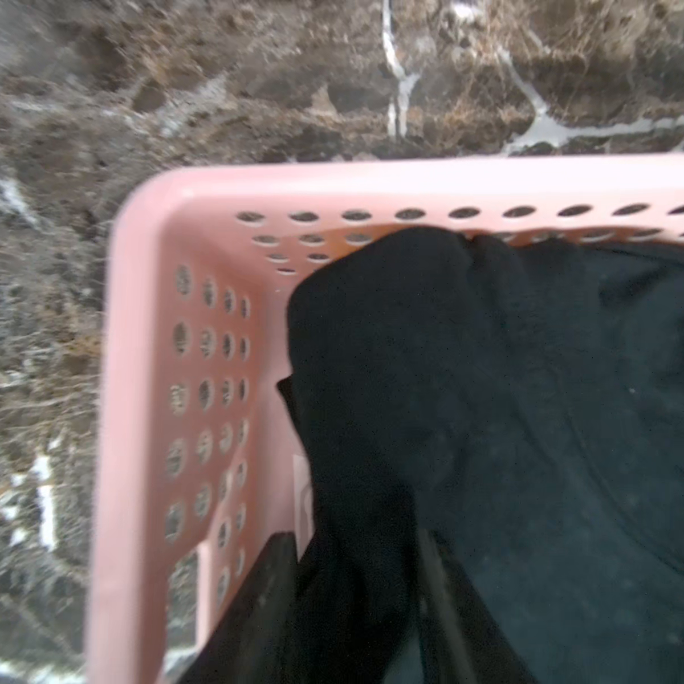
Lining the jaws up with the pink basket at column 222, row 236 requires a translation of 0.039 meters to the left and 0.061 meters up.
The approach-axis offset between the TCP and the pink basket at column 222, row 236 is 0.049 meters.
